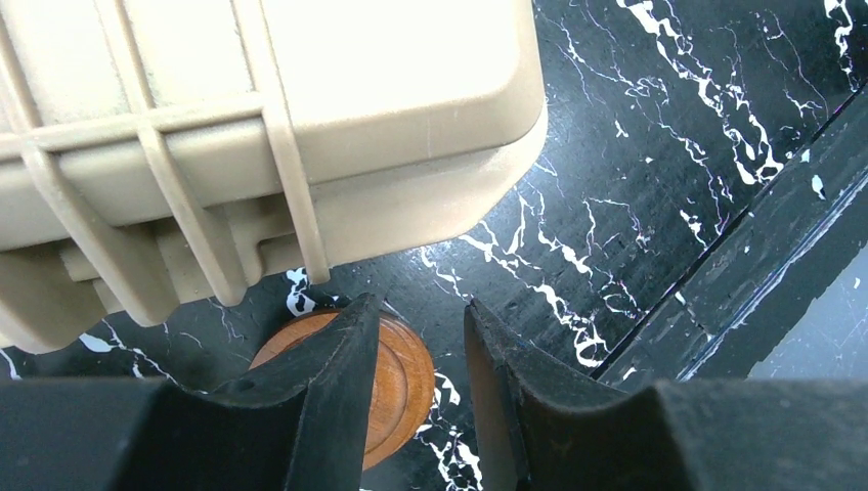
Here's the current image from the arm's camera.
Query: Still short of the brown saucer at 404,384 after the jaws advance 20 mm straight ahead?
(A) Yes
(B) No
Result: A
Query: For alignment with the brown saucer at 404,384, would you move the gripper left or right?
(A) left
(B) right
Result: A
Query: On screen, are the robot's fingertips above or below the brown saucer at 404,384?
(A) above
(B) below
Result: A
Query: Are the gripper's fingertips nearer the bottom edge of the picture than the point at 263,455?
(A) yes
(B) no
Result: B
